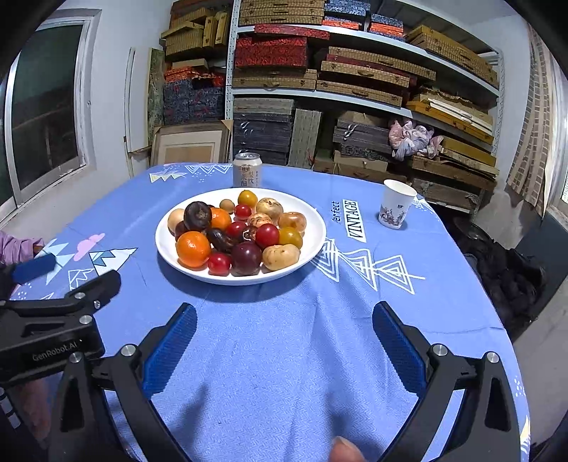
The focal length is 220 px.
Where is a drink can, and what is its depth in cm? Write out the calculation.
Location: (247, 170)
Edge pixels: (232, 169), (261, 169)
Apparent size = 261 - 232 = 29 px
True size ≈ 6.2 cm
Depth = focal length × true size / apparent size = 220 × 6.2 / 29 = 47.0 cm
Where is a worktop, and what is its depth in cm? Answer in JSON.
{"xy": [284, 355], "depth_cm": 19.3}
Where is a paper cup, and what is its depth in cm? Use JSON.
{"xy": [396, 203], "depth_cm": 37.8}
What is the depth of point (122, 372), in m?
0.049
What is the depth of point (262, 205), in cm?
35.5
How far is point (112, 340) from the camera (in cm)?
16.9
